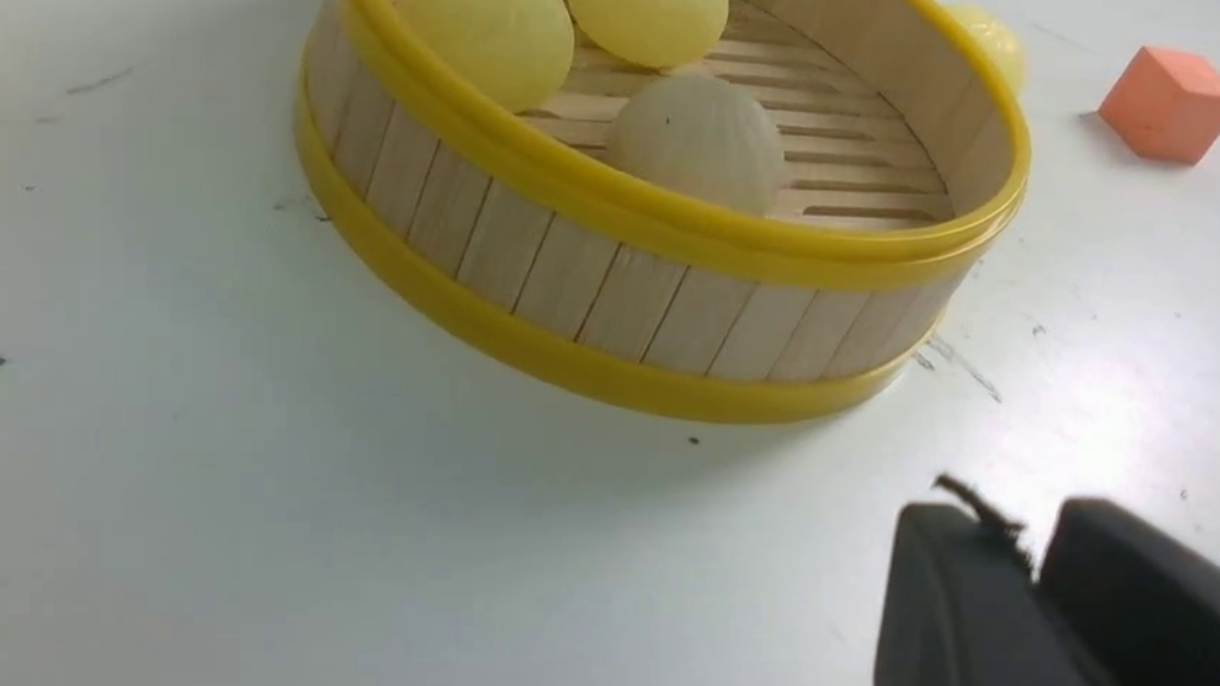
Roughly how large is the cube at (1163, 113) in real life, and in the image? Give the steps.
Physical size ≈ 5.0 cm
Edge pixels: (1136, 151), (1204, 58)
Size in the image = √((1204 - 1136)² + (151 - 58)²) = 115 px
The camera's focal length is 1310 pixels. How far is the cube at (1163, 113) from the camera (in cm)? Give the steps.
Depth = focal length · physical size / size in the image = 1310 · 5.0 / 115 = 57.0 cm
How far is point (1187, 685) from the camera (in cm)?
9.1
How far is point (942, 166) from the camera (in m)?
0.443
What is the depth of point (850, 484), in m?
0.364
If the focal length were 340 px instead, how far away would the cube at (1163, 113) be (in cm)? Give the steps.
Depth = focal length · physical size / size in the image = 340 · 5.0 / 115 = 14.8 cm
